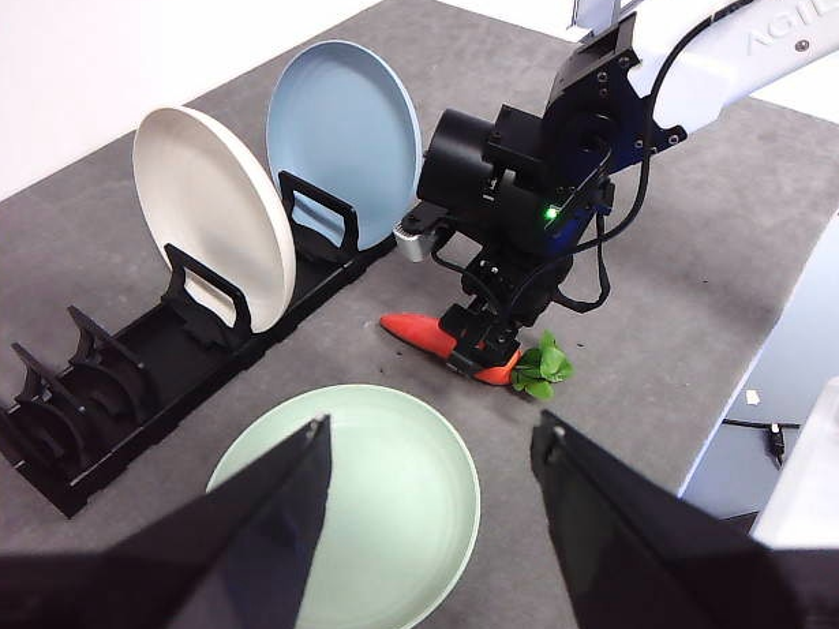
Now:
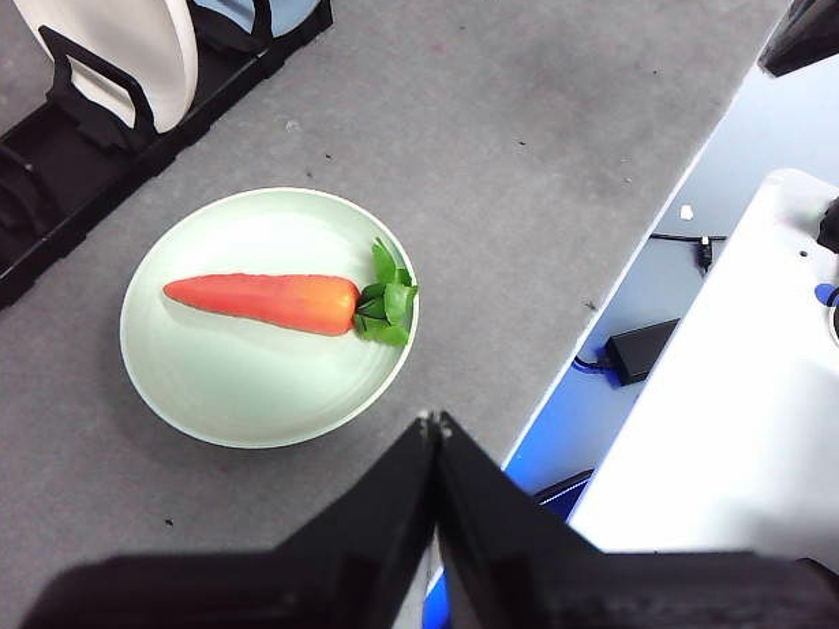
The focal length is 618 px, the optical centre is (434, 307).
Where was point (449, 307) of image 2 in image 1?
[510, 508]
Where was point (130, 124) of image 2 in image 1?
[230, 324]
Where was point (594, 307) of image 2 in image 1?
hidden
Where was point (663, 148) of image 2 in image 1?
[719, 353]
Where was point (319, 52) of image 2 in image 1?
[396, 261]
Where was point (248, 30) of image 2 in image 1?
[338, 245]
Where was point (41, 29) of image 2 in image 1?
[166, 246]
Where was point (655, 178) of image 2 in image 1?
[713, 382]
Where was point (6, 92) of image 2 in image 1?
[126, 292]
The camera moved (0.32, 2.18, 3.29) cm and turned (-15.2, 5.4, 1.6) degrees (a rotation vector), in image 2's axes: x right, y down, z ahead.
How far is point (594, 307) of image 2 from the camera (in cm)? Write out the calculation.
In image 1: hidden, so can't triangulate
Depth by eye ≈ 46.3 cm
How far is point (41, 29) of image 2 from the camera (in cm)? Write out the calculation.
In image 1: (166, 246)
Lens distortion: small
Corrected for the turn = (166, 246) rotated by (15.2, -5.4, -1.6) degrees = (69, 74)
Shift in y = 74 − 29 = 45 px
Pixels from centre = 74 − 307 = -233 px
Depth = (focal length × move down − pixels from centre × move ahead) ÷ shift = (618 × 2.18 − (-233) × 3.29) ÷ 45 = (1347.24 − (-766.57)) ÷ 45 = 2113.81 ÷ 45 = 47.0 cm
